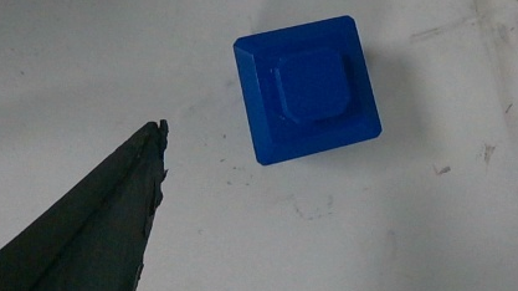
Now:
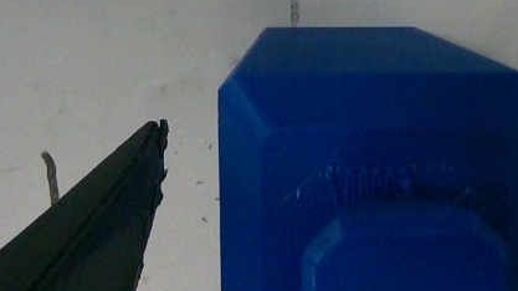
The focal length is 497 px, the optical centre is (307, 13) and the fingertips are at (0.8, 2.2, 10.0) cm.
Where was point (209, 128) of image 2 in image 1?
[222, 125]
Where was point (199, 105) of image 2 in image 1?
[213, 113]
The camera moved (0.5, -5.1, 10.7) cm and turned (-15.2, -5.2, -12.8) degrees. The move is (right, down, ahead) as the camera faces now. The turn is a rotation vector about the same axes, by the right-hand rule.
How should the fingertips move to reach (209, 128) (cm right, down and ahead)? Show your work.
Match in image 1: (222, 125)
Lens distortion: small
Without the rotation = (222, 125) rotated by (15.2, 5.2, 12.8) degrees = (261, -24)
Disparity in y = -24 - 128 = -152 px
Pixels from centre = -24 - 13 = -37 px
Depth = (focal length * move down - pixels from centre * move ahead) / disparity = (497 * (-5.1) - (-37) * 10.7) / (-152) = (-2534.7 - (-395.9)) / (-152) = -2138.8 / (-152) = 14.1 cm
Right of the camera = (x - centre x) * depth / focal length = (209 - 307) * 14.1 / 497 = -2.8 cm
Down from the camera = (y - centre y) * depth / focal length = (128 - 13) * 14.1 / 497 = 3.3 cm
Offset = (right, down, depth) - fingertips = (-2.8, 3.3, 14.1) - (0.8, 2.2, 10.0) = (-3.6, 1.1, 4.1) cm
Between the fingers? no
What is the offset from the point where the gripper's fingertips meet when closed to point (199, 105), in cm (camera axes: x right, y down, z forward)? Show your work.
Match in image 1: (213, 113)
Lens distortion: small
Without the rotation = (213, 113) rotated by (15.2, 5.2, 12.8) degrees = (255, -37)
Disparity in y = -37 - 105 = -142 px
Pixels from centre = -37 - 13 = -50 px
Depth = (focal length * move down - pixels from centre * move ahead) / disparity = (497 * (-5.1) - (-50) * 10.7) / (-142) = (-2534.7 - (-535)) / (-142) = -1999.7 / (-142) = 14.1 cm
Right of the camera = (x - centre x) * depth / focal length = (199 - 307) * 14.1 / 497 = -3.1 cm
Down from the camera = (y - centre y) * depth / focal length = (105 - 13) * 14.1 / 497 = 2.6 cm
Offset = (right, down, depth) - fingertips = (-3.1, 2.6, 14.1) - (0.8, 2.2, 10.0) = (-3.9, 0.4, 4.1) cm
Between the fingers? no
